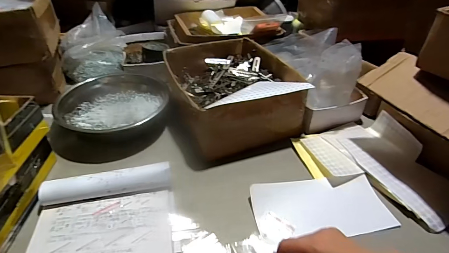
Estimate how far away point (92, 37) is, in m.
0.792
